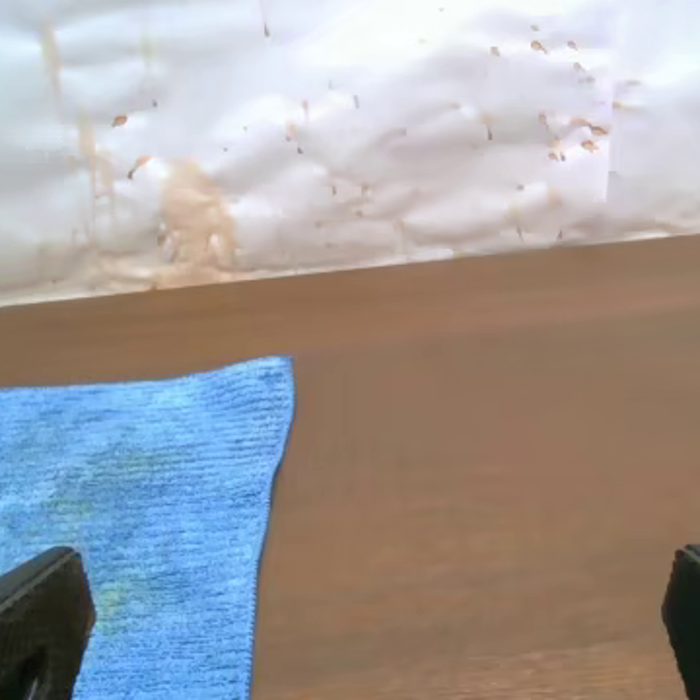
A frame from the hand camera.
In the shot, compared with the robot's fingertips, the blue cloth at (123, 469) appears higher.
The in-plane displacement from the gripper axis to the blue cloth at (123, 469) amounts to 15.8 cm left and 15.7 cm down.
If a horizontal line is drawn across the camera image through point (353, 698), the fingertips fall above it.
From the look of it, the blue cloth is 37.6 cm from the camera.
